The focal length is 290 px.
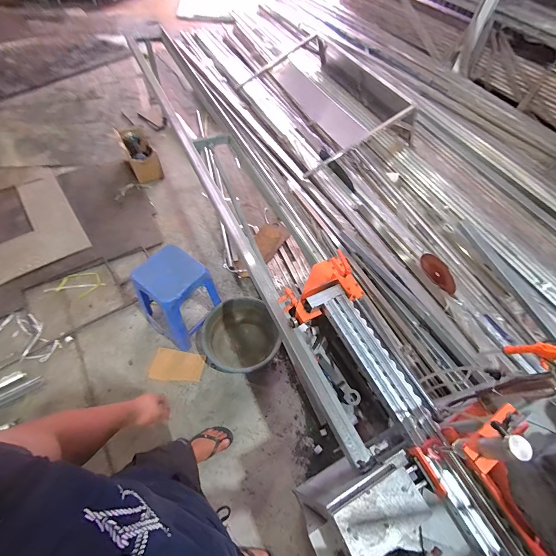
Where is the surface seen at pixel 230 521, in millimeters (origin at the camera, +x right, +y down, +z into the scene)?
(-202, 1038, 1221)

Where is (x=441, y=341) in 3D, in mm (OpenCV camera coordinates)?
(859, 336, 1511)

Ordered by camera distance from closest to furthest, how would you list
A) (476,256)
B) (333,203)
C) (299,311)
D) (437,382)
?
(299,311), (437,382), (476,256), (333,203)

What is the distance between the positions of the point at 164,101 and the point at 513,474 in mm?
2153

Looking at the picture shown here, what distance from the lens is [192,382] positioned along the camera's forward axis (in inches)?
58.00

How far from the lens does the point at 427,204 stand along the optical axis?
2.04 metres

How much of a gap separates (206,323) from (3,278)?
4.658ft

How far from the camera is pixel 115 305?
1.68 m

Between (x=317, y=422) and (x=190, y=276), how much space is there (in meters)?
0.92

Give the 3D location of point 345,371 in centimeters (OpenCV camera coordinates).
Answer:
(21.8, 30.1, 92.5)

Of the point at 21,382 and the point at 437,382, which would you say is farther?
the point at 21,382

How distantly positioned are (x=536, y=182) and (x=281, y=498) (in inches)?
106.05

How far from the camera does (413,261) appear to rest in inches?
68.52

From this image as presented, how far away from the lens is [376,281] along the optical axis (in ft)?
5.72

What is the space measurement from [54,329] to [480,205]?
2813 mm

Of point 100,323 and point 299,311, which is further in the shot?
point 100,323

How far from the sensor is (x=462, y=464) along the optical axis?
0.69 m

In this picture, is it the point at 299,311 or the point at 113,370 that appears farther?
the point at 113,370

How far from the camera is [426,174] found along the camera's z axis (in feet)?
6.97

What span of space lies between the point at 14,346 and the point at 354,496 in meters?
1.85

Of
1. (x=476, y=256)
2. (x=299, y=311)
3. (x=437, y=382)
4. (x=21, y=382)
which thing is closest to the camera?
(x=299, y=311)

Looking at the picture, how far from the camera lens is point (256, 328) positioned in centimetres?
161.6

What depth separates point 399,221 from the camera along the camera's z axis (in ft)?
6.47
